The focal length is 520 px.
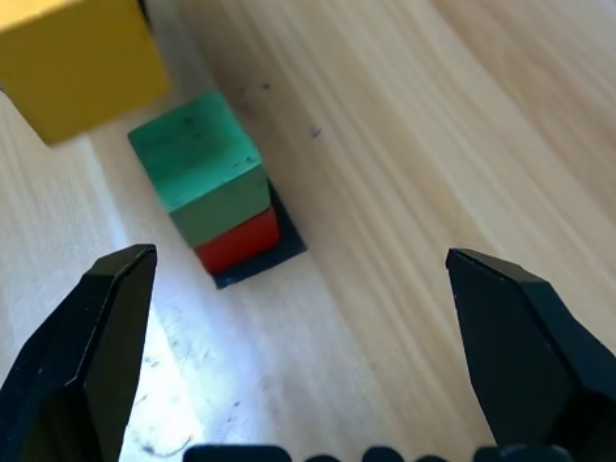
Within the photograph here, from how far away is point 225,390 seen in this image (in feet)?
0.758

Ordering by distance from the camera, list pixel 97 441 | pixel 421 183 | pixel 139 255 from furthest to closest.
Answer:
pixel 421 183, pixel 139 255, pixel 97 441

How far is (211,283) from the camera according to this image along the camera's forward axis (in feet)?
0.831

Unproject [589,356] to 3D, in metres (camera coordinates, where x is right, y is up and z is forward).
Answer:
(0.046, -0.020, 0.087)

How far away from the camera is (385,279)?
0.823 feet

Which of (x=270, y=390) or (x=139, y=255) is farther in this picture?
(x=270, y=390)

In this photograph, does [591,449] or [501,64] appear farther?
[501,64]

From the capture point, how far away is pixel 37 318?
0.795ft

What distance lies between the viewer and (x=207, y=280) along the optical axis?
0.254 m

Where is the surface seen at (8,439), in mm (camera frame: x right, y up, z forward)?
(-41, -28, 66)

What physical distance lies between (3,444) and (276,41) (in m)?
0.294

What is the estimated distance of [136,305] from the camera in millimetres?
108

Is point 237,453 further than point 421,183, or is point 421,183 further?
point 421,183

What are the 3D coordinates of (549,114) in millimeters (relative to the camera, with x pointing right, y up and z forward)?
(129, 62, 288)

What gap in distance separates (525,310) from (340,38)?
0.257 meters

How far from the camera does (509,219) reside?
0.858 feet

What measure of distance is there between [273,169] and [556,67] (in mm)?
169

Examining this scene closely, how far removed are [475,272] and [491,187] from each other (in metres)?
0.163

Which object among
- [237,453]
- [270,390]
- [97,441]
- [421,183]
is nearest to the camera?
[237,453]

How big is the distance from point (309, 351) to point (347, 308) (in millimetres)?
27

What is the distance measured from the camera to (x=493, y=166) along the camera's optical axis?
27.5 cm

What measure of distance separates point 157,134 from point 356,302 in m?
0.119

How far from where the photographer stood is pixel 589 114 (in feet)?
0.940
